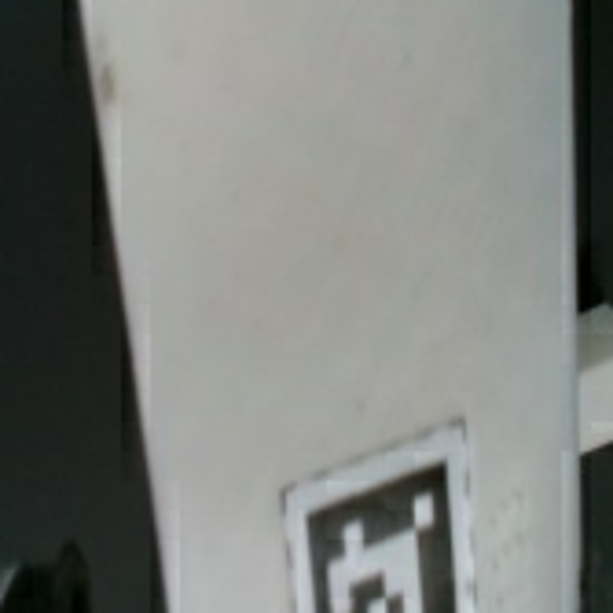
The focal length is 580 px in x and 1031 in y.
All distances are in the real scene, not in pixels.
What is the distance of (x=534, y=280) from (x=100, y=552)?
23.3cm

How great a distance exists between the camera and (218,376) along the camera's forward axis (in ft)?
0.246

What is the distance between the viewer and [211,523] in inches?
3.06

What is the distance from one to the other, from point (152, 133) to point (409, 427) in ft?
0.131

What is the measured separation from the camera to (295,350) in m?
0.076

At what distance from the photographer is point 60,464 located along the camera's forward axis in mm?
258

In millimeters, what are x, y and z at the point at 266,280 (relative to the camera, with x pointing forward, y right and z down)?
(74, -5, -2)

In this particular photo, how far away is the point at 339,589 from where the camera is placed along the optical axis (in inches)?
3.20

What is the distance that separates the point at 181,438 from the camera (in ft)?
0.248

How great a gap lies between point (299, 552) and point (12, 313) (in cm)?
20.7

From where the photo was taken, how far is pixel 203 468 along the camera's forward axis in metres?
0.076

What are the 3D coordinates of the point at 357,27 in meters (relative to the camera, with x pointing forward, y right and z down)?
(0.071, 0.006, -0.019)

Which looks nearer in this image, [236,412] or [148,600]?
[236,412]

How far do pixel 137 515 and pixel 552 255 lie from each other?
0.221 meters

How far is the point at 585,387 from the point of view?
0.231 meters

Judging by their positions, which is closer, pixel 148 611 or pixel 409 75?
pixel 409 75

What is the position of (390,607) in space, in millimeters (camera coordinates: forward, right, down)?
(83, 12, 24)

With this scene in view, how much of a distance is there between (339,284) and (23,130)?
0.654ft

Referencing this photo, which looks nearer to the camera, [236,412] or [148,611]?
[236,412]

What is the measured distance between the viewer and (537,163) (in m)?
0.076
